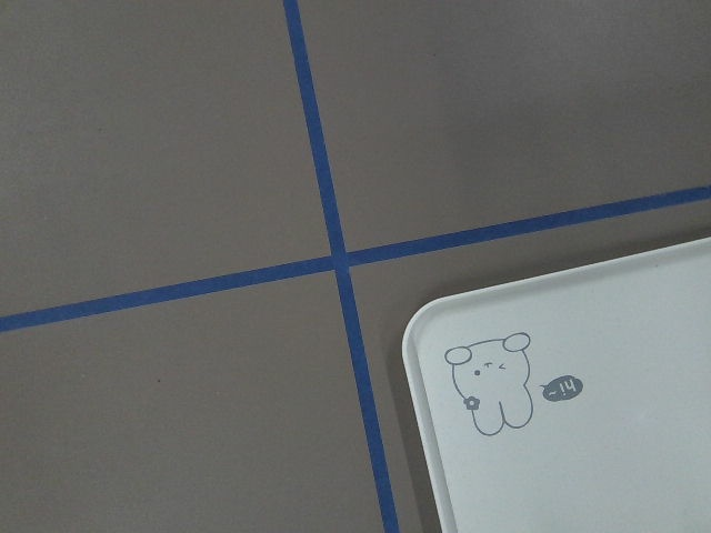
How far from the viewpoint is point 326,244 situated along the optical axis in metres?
0.353

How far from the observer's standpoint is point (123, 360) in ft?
1.123

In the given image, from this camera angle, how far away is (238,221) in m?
0.351

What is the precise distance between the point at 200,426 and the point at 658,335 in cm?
31.8

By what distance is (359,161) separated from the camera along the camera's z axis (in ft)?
1.171

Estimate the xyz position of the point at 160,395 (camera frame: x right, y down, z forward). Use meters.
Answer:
(-0.129, 0.084, 0.342)

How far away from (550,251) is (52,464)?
0.362m

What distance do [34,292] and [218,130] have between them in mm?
163

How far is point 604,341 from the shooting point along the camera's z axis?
35.5cm

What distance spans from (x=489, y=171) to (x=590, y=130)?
7.9cm

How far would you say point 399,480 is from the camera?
345 millimetres

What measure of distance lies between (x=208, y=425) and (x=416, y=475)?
0.467 feet

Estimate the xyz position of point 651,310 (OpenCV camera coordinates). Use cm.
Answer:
(20.5, 2.8, 35.7)

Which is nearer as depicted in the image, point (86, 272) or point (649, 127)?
point (86, 272)

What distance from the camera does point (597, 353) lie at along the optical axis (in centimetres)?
35.4

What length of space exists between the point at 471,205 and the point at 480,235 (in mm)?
22

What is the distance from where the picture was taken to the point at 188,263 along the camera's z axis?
348 millimetres

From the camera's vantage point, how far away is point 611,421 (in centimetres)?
35.2

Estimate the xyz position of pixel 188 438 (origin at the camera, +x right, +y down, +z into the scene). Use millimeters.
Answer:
(-111, 111, 341)
